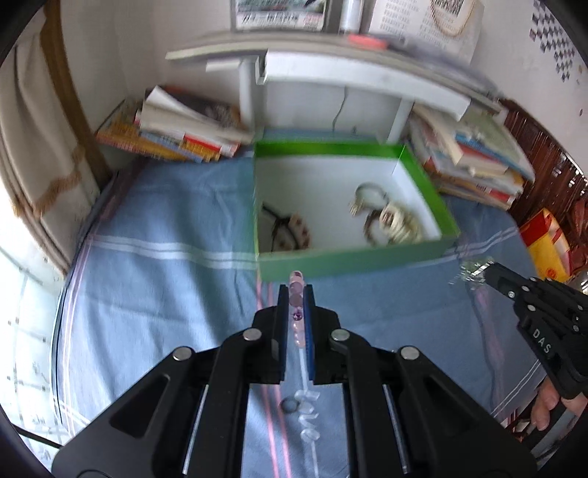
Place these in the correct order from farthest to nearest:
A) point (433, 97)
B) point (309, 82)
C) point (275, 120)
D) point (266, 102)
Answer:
point (275, 120) → point (266, 102) → point (309, 82) → point (433, 97)

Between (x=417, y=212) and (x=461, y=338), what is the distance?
0.224 meters

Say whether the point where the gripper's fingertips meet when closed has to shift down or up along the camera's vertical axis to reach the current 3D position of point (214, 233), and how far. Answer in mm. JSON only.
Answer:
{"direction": "up", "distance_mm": 35}

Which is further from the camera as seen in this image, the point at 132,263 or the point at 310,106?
the point at 310,106

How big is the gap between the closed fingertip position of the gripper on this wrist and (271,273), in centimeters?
12.6

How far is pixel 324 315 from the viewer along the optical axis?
0.094 metres

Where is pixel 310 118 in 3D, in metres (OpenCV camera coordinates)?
(0.041, -0.281, 0.499)

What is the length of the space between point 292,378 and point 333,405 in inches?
2.24

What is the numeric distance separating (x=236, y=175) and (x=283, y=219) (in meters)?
0.135

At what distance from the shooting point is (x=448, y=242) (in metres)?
0.258

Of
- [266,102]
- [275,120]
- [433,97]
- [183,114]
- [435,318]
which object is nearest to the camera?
[433,97]

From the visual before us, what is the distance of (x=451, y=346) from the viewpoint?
231 millimetres

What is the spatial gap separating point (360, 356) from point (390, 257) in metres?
0.222

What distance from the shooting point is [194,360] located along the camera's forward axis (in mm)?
64

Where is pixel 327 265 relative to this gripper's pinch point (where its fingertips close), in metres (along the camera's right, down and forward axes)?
(0.039, 0.001, 0.123)

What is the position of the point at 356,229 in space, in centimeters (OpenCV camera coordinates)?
(9.4, -0.6, 33.2)

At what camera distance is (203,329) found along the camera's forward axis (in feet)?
0.770

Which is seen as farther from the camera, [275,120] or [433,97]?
[275,120]

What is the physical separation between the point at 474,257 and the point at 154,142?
62.8 cm

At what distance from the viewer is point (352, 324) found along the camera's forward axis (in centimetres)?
25.4

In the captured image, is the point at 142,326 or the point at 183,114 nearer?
the point at 142,326

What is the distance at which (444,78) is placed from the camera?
0.170 meters

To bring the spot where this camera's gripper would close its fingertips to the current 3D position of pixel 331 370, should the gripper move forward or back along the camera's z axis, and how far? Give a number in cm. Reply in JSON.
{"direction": "back", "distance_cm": 6.4}

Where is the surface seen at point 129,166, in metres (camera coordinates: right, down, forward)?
(-0.365, -0.149, 0.386)

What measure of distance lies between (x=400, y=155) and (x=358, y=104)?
193 millimetres

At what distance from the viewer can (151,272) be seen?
27.0cm

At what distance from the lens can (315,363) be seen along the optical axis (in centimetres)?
6.9
